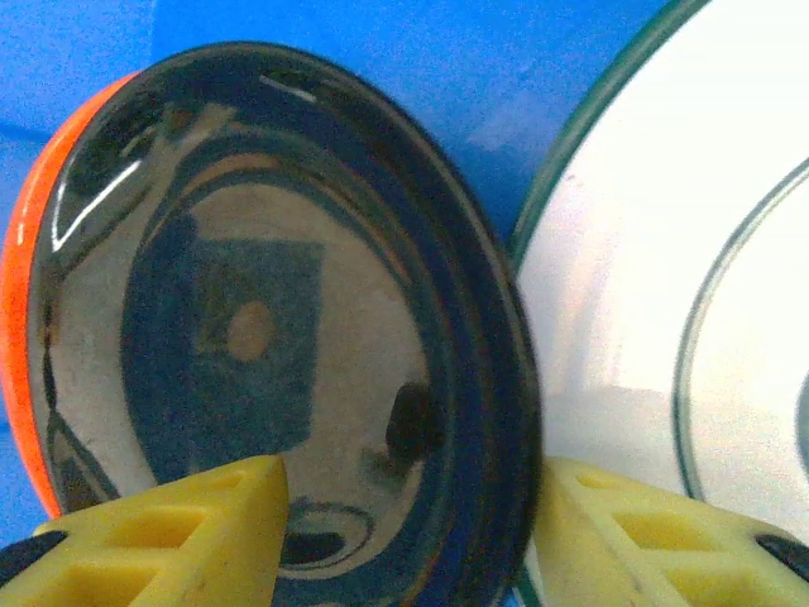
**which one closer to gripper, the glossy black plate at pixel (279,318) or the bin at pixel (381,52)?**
The glossy black plate.

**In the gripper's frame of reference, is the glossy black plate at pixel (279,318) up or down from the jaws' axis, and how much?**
Up: 2.1 centimetres.

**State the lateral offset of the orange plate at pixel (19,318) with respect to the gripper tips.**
Left: 11.2 centimetres.

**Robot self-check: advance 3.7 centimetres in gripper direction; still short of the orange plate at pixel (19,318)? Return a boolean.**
True

